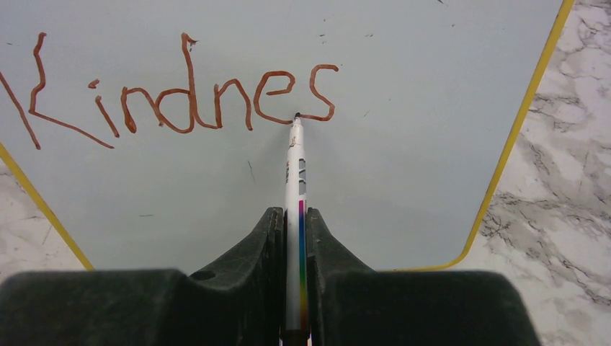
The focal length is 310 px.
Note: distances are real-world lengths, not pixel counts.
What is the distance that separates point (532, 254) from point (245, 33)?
0.375m

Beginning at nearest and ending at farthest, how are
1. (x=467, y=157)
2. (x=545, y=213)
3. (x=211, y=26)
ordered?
(x=211, y=26) < (x=467, y=157) < (x=545, y=213)

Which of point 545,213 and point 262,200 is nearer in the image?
point 262,200

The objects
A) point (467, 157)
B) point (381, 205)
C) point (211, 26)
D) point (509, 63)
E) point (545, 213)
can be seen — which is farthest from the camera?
point (545, 213)

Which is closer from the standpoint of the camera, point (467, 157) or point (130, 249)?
point (467, 157)

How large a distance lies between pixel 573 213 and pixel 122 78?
46.6 cm

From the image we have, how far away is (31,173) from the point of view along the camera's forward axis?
0.208 meters

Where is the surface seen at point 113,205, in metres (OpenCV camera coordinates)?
(-0.144, 0.022, 0.230)

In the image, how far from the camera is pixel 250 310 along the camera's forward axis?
59 millimetres

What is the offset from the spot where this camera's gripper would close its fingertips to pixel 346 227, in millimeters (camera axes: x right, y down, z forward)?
(38, 25, 116)

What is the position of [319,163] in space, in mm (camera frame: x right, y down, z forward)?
(9, -8, 223)

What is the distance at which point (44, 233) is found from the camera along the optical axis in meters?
0.337

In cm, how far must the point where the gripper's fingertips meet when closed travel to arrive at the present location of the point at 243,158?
8.2

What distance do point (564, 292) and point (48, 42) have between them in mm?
493

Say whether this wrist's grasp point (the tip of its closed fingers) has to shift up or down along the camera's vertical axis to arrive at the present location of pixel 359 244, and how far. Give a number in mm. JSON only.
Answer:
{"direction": "down", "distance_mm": 42}

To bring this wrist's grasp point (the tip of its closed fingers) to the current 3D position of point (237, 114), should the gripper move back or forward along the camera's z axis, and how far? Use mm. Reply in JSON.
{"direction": "forward", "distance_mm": 46}

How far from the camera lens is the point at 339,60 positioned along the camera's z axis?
18.0 centimetres

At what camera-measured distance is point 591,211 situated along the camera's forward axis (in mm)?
361

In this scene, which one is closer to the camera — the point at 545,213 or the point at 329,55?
the point at 329,55

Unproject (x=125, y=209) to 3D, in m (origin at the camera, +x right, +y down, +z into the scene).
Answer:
(-0.137, 0.025, 0.233)

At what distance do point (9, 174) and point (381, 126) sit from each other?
1.365 ft

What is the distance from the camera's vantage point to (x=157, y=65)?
0.174 m

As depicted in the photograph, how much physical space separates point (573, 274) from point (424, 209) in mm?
229

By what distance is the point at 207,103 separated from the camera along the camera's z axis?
189 millimetres

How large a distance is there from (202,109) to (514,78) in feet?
0.644

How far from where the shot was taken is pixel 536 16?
17.4 cm

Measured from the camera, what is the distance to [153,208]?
235 mm
